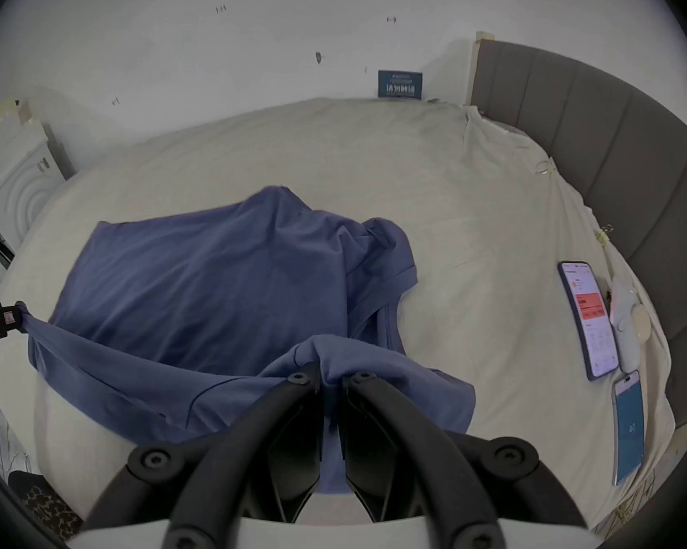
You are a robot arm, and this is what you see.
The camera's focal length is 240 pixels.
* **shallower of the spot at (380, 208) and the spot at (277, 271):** The spot at (277, 271).
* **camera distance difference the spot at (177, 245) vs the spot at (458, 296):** 45 mm.
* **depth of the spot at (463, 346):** 207 mm.
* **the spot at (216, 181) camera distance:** 382 mm.
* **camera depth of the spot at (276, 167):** 394 mm.
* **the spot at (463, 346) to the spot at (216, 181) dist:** 462 mm.
